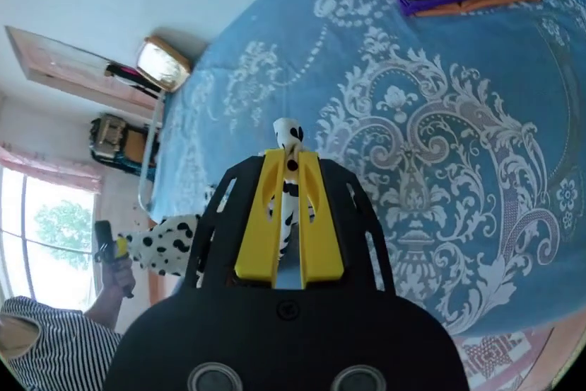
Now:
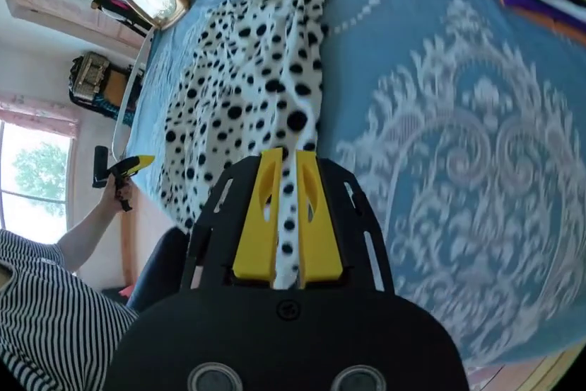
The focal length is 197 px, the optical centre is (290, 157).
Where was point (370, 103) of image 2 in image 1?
[317, 128]
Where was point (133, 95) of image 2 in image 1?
[153, 152]
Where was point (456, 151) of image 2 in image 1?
[376, 146]
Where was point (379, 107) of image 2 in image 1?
[323, 129]
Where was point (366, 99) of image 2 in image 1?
[314, 126]
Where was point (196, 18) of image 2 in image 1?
[199, 80]
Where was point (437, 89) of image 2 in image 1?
[358, 106]
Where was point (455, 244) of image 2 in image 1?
[389, 216]
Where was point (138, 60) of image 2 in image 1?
[155, 120]
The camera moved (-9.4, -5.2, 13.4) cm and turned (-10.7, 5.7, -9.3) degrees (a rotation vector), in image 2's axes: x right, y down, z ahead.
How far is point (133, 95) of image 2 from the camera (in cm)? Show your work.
In image 1: (153, 152)
Lens distortion: too large to triangulate
Estimated depth: about 233.2 cm
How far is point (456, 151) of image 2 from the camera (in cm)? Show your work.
In image 1: (376, 146)
Lens distortion: too large to triangulate
Estimated depth: about 20.9 cm
